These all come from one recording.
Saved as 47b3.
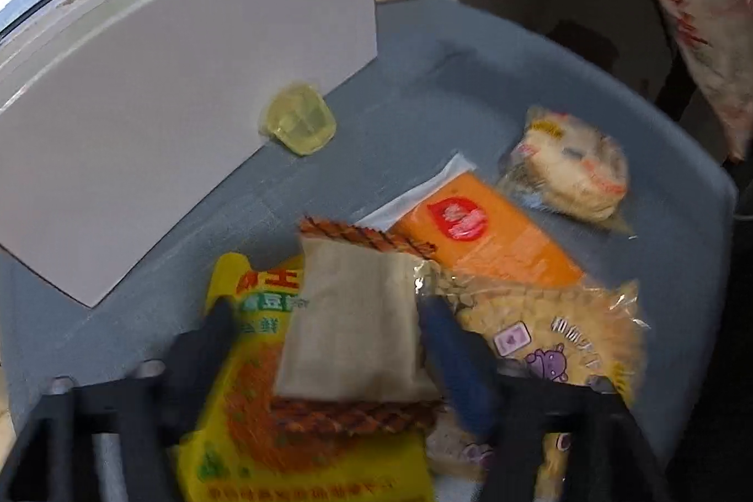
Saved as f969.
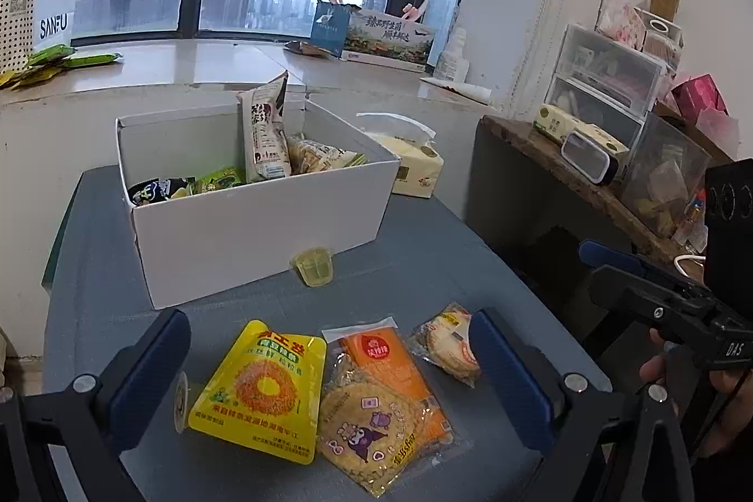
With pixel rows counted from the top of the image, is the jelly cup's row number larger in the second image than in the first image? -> yes
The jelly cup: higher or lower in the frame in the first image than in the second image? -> higher
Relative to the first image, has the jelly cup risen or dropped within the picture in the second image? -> dropped
